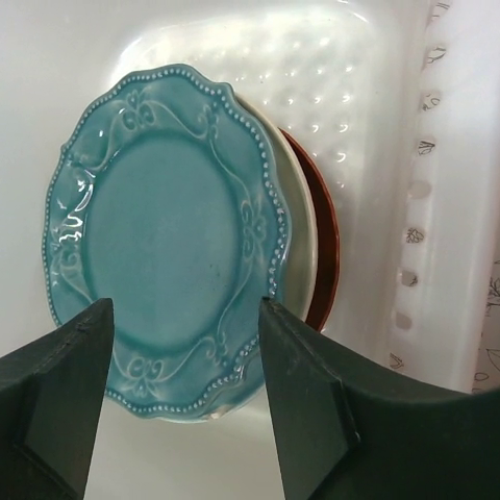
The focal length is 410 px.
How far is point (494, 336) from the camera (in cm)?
21.6
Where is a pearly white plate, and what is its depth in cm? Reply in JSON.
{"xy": [299, 208], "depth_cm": 18.2}
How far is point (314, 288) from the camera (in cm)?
20.0
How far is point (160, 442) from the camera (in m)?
0.274
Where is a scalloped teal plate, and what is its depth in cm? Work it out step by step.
Position in the image: (169, 240)
Edge pixels: (146, 417), (185, 66)
Size in the image = √((185 - 146)² + (417 - 66)²) = 353 px
True size ≈ 19.9 cm
Distance = focal length · true size / size in the image = 410 · 19.9 / 353 = 23.1 cm
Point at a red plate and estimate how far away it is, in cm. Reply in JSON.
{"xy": [327, 245], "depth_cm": 20.4}
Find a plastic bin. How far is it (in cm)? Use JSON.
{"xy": [13, 125], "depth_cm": 28.4}
